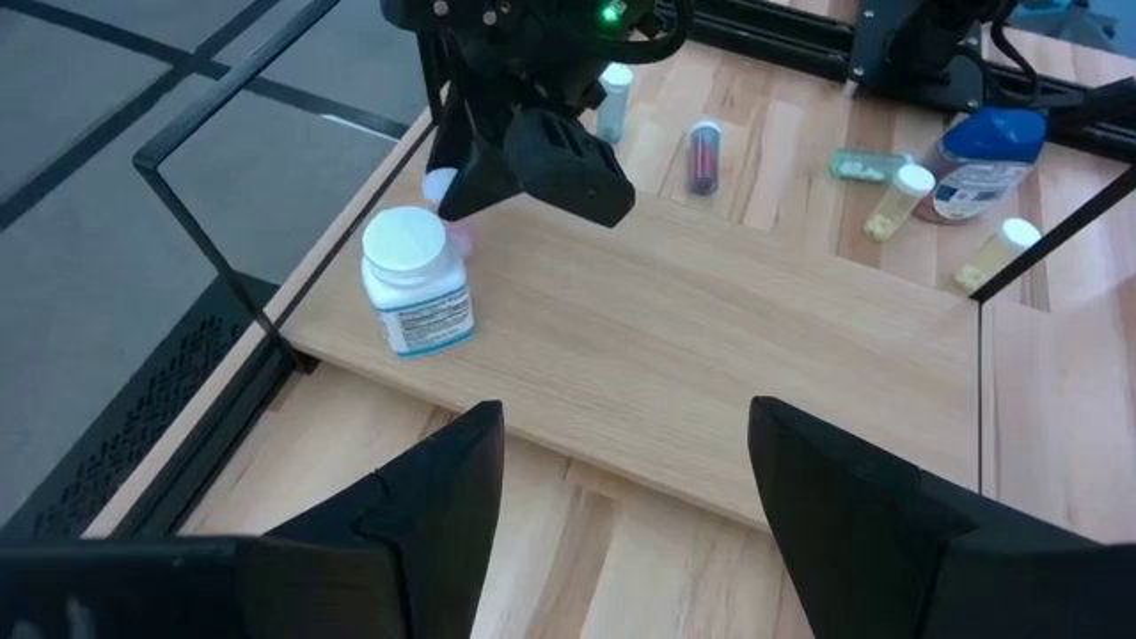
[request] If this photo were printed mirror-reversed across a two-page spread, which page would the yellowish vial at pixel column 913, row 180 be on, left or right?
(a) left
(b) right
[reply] (a) left
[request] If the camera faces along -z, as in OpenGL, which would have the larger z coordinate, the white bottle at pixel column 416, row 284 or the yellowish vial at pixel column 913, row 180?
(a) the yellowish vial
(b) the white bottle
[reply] (b) the white bottle
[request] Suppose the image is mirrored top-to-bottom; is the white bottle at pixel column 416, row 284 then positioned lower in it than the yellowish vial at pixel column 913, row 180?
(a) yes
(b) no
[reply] (b) no
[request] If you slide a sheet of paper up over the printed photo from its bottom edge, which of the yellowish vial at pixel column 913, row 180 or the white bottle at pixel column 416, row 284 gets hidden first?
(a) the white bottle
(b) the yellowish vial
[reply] (a) the white bottle
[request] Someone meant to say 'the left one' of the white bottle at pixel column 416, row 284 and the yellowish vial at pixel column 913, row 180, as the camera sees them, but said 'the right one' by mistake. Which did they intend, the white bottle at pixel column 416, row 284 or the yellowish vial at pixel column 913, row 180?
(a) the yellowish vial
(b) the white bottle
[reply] (b) the white bottle
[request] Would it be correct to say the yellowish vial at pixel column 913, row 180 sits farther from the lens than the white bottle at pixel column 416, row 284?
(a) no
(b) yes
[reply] (b) yes
